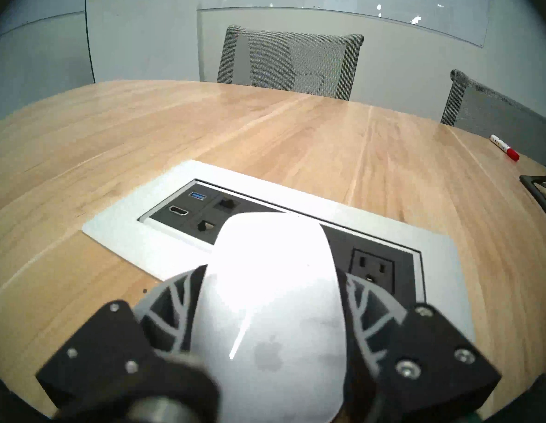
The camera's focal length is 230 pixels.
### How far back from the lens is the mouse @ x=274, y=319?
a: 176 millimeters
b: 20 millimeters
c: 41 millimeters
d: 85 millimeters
d: 85 millimeters

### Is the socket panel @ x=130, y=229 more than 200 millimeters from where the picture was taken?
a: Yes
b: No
b: No

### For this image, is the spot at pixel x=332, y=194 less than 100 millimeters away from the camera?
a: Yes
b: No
b: No

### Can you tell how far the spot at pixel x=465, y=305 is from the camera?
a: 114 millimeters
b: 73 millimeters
a: 114 millimeters

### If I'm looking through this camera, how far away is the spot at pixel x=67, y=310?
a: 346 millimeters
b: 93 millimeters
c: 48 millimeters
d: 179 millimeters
b: 93 millimeters

